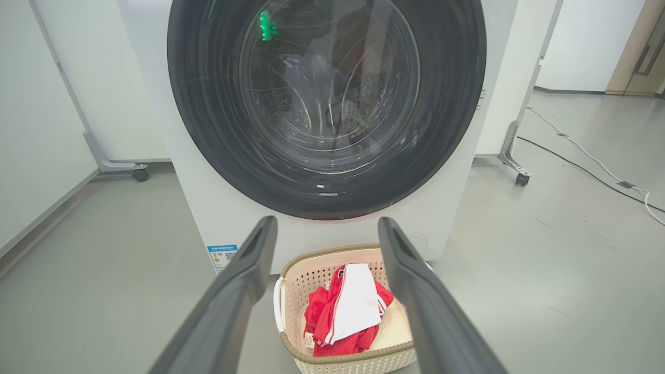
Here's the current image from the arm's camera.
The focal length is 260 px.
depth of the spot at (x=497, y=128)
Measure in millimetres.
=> Maybe 1081 mm.
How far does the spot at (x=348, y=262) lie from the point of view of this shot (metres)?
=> The depth is 0.540 m.
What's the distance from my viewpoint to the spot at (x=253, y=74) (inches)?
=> It's about 15.7 in away.
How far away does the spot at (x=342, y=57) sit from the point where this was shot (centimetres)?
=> Maybe 40.9 cm.
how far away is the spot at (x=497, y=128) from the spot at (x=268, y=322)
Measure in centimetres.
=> They're about 114.0 cm apart.
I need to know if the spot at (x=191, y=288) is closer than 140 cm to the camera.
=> yes
